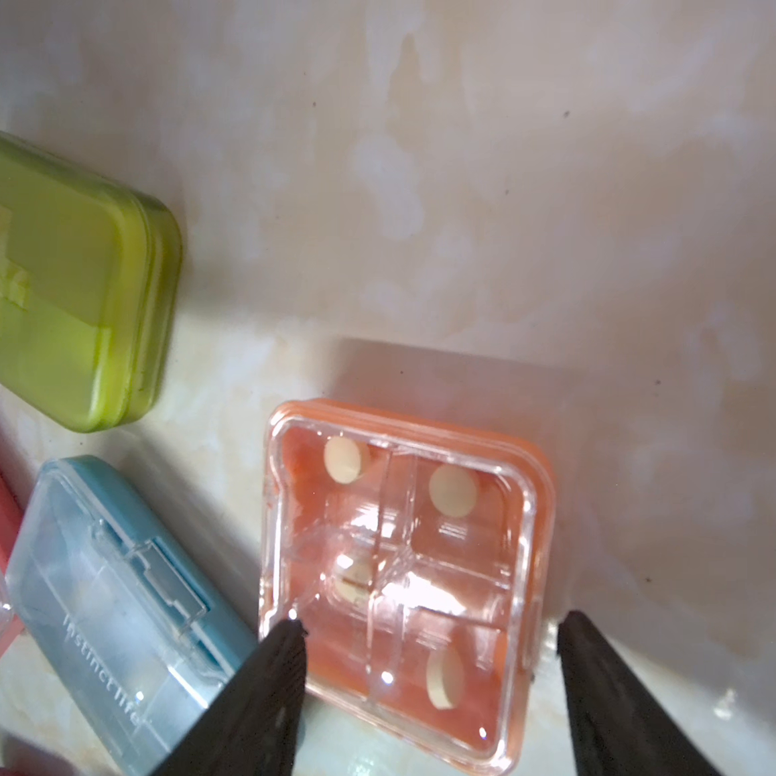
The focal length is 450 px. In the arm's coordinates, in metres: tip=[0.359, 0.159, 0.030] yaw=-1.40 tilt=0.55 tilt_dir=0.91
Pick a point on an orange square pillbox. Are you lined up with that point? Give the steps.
Orange square pillbox: pixel (402, 557)
Where the gripper would land: (443, 641)
Error right in the image ~ -0.011 m
Error up in the image ~ 0.015 m
Image right, in the arm's axes = (cos(yaw), sin(yaw)) = (cos(-1.40), sin(-1.40)) = (0.170, -0.985)
Image up, in the arm's axes = (-sin(yaw), cos(yaw)) = (0.985, 0.170)
Move = error right * image right + error up * image up = -0.011 * (0.170, -0.985) + 0.015 * (0.985, 0.170) = (0.013, 0.013) m
Goal = tip + move = (0.359, 0.159) + (0.013, 0.013) = (0.372, 0.172) m
Length of the move = sqrt(0.013**2 + 0.013**2) = 0.018 m
Lined up (within 0.02 m)? 0.018 < 0.02, so yes
